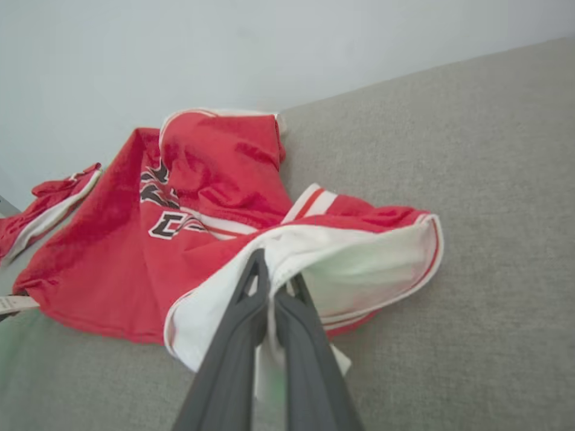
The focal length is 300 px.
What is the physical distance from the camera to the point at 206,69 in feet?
1.88

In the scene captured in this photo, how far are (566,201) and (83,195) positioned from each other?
0.54 metres

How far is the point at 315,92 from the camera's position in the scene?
56.6cm

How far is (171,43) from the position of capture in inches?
21.66

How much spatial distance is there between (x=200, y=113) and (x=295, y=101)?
1.223 feet

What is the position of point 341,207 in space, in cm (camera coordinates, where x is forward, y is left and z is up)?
(16.3, -2.9, 0.4)

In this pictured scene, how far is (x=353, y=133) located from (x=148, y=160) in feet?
0.71

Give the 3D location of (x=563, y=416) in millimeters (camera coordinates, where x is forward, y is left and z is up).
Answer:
(111, -105, -76)

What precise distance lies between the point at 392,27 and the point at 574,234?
43.9cm

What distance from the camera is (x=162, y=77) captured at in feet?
2.00

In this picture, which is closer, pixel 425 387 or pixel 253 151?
pixel 425 387

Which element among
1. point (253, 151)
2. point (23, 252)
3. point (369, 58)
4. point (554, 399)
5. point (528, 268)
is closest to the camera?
point (554, 399)

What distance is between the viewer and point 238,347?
65 mm

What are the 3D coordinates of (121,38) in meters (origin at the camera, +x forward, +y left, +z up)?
(0.563, 0.331, 0.353)

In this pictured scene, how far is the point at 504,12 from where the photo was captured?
0.42m

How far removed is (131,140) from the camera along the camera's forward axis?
1.045ft

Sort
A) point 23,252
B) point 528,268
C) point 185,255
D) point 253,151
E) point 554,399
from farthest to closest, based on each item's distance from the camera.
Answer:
point 23,252
point 253,151
point 185,255
point 528,268
point 554,399

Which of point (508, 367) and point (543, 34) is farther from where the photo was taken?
point (543, 34)

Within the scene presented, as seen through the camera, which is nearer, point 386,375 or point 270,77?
point 386,375

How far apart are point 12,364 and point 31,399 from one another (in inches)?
2.63

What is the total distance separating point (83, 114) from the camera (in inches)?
28.94

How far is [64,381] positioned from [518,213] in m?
0.33

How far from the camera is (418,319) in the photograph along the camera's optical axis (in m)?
0.15
